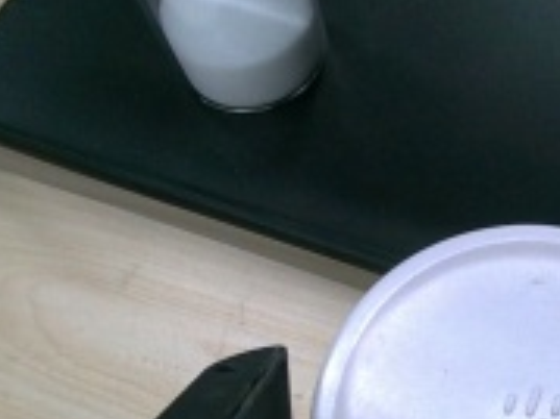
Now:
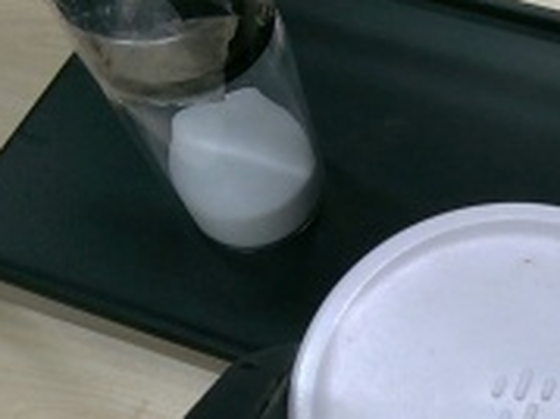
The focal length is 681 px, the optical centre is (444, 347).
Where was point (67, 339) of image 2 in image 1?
[58, 204]
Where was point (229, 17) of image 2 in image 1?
out of view
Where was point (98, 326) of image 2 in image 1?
[90, 192]
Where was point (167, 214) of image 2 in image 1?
[162, 78]
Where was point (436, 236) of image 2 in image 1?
moved
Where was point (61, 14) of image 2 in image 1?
out of view
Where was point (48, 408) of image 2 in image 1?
[37, 271]
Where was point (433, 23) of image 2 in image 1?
out of view
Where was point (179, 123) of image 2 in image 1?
out of view
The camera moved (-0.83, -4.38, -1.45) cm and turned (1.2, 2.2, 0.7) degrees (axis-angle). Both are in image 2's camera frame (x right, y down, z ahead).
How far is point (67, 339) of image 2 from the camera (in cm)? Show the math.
Same point in image 1: (58, 204)
Lens distortion: small
Without the rotation = (58, 204) rotated by (-1.2, -2.2, -0.7) degrees = (23, 221)
Parallax in y = 221 − 339 = -118 px
Pixels from centre = 221 − 347 = -126 px
Depth = (focal length × move down − pixels from centre × move ahead) / parallax = (681 × (-4.38) − (-126) × (-1.45)) / (-118) = (-2982.78 − 182.7) / (-118) = -3165.48 / (-118) = 26.8 cm
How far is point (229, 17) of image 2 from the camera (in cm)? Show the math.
Same point in image 1: out of view, so can't triangulate
Depth ≈ 17.5 cm
